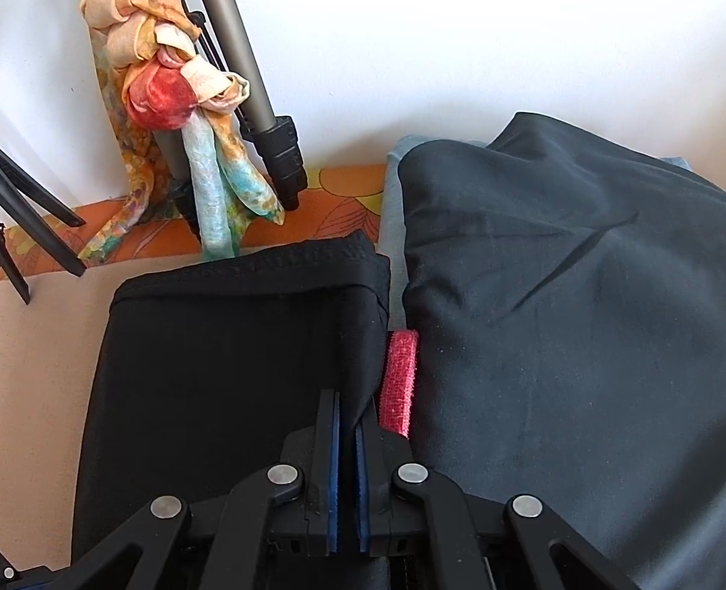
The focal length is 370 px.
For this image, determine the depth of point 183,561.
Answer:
0.051 metres
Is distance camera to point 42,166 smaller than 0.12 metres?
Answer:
nope
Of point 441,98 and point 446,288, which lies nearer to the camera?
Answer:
point 446,288
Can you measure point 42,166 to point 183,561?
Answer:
0.410 metres
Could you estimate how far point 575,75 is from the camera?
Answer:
0.199 metres
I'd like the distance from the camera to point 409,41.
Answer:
0.198 metres
